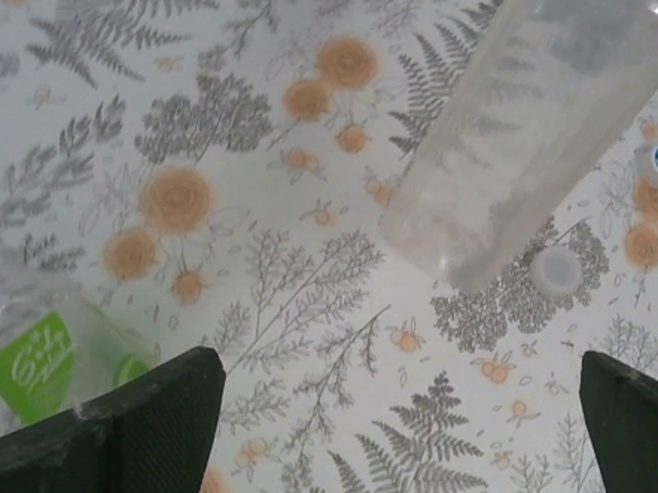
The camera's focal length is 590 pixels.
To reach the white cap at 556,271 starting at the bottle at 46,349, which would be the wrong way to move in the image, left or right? Left.
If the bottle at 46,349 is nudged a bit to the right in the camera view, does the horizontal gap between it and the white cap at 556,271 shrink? Yes.
